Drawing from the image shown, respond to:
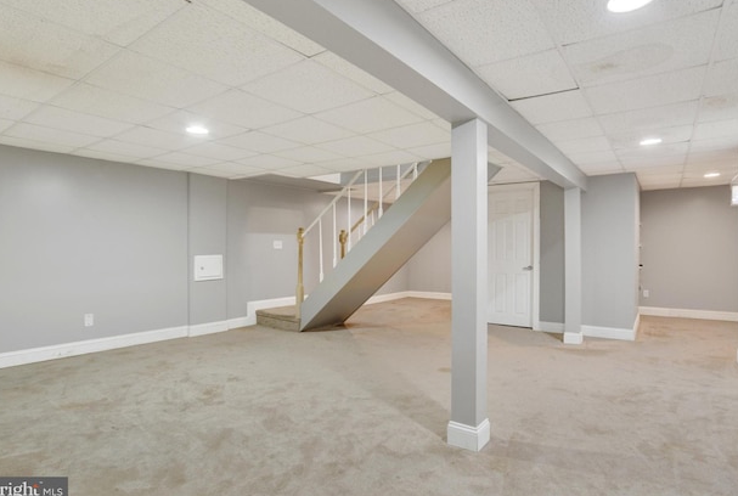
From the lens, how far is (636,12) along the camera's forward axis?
1781 millimetres

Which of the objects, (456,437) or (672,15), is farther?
(456,437)

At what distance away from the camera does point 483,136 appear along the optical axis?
264 cm

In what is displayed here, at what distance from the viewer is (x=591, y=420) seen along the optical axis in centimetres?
301

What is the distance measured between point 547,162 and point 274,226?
4662 millimetres

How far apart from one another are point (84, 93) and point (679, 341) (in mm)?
6930

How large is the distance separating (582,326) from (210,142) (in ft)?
17.6

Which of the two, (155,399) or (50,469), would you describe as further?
(155,399)

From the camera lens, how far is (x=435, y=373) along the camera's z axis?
13.5ft

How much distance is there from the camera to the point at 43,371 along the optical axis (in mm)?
4199

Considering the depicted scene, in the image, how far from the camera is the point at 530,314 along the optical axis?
6307 mm

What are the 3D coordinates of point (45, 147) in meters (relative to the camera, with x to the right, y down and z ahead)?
(-3.42, -1.06, 4.43)

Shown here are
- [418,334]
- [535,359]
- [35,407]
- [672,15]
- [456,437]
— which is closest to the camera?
[672,15]

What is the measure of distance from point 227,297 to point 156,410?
3246 millimetres

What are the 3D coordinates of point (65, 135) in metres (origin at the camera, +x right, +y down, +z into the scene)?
(-2.84, -1.05, 3.91)

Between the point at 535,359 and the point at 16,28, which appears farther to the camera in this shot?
the point at 535,359

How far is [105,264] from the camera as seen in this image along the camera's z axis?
200 inches

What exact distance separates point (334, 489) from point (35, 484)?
1605 millimetres

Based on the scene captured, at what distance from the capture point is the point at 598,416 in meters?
3.07

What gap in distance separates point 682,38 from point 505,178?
4.08 meters

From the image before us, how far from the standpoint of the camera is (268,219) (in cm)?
702

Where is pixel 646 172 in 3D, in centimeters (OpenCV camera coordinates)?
(369, -101, 551)

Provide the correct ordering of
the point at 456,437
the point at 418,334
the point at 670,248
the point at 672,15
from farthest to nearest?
the point at 670,248, the point at 418,334, the point at 456,437, the point at 672,15
